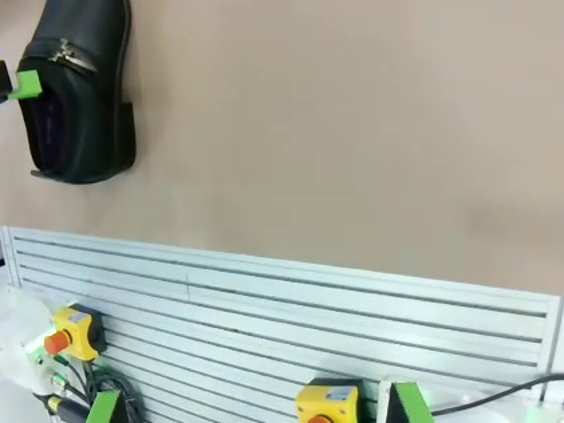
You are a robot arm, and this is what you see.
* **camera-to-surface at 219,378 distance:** 70.2 cm
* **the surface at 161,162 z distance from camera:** 47.0 cm
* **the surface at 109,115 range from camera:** 43.2 cm
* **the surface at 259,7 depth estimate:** 38.0 cm
